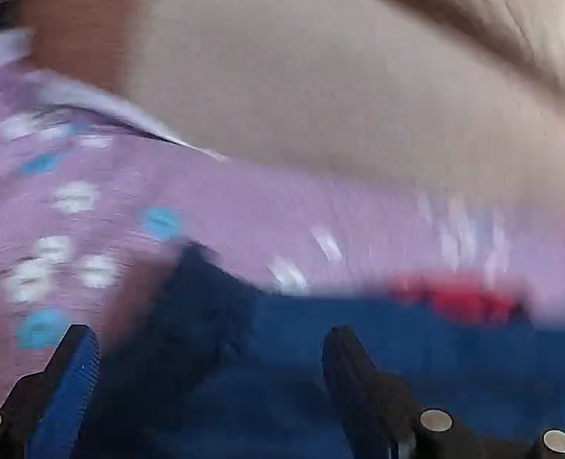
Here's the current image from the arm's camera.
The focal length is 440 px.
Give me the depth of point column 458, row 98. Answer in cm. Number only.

37.5

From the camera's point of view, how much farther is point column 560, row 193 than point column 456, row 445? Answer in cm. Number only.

43.7

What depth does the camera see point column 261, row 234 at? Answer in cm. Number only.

30.1

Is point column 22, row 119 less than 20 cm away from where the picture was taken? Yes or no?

no

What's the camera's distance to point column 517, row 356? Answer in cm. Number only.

28.8

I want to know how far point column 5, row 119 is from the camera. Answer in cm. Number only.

25.0

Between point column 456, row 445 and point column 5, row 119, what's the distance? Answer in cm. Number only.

30.6

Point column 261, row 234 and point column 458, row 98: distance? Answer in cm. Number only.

23.1

